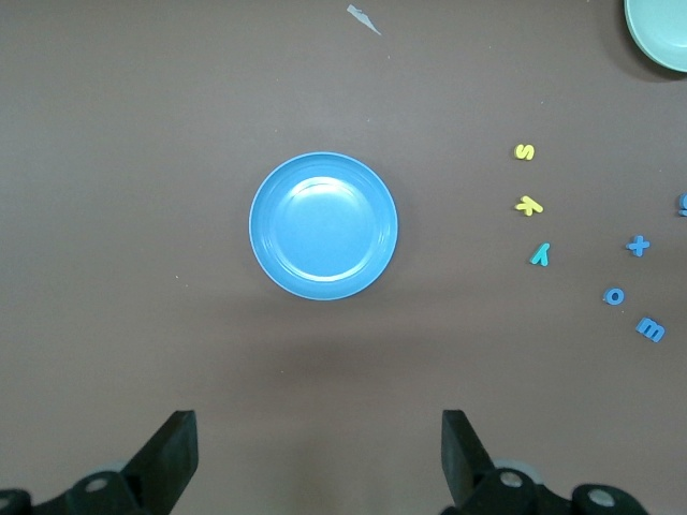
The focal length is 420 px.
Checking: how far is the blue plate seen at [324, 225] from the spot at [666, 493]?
67.0 centimeters.

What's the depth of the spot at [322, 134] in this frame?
56.0 centimeters.

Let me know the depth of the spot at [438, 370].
61.1 centimeters.

